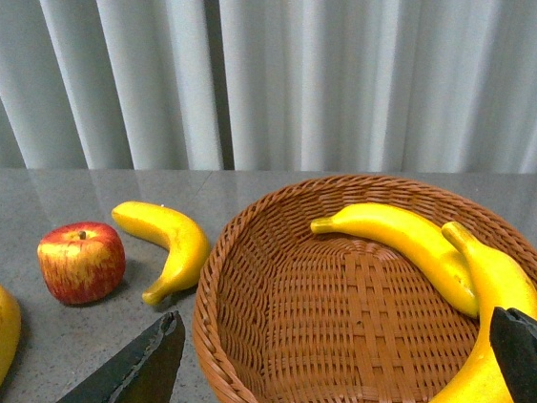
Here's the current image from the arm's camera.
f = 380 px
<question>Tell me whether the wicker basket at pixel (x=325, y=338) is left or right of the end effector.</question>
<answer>right</answer>
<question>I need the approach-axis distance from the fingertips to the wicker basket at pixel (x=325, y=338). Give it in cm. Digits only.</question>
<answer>13.6</answer>
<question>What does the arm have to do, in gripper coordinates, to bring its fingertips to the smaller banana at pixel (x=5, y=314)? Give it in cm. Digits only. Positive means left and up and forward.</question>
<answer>[+22.8, -12.6, +13.9]</answer>
